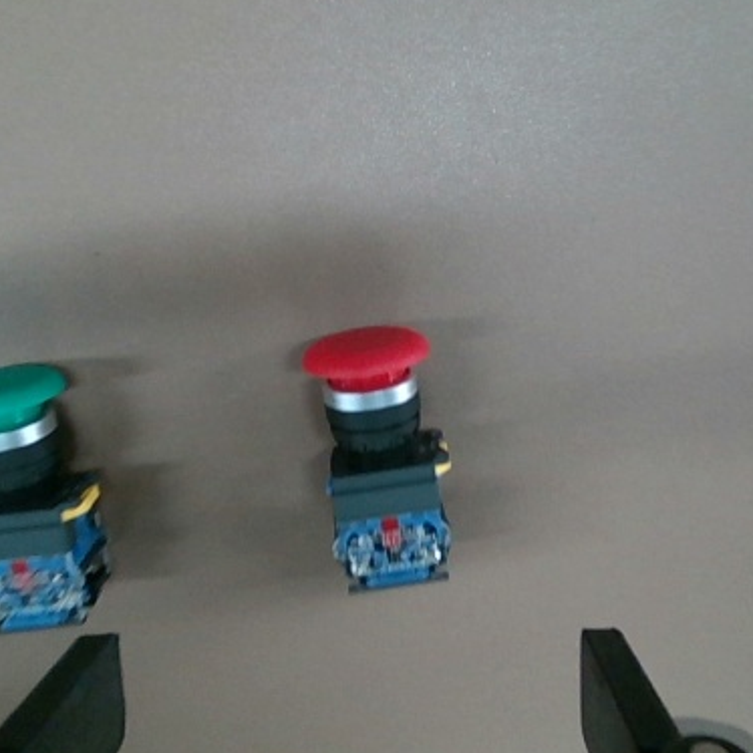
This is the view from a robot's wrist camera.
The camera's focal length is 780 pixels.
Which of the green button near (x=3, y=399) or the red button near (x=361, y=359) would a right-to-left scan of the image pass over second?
The green button.
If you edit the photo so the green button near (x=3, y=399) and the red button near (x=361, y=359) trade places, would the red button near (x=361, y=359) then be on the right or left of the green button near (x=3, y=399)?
Left.
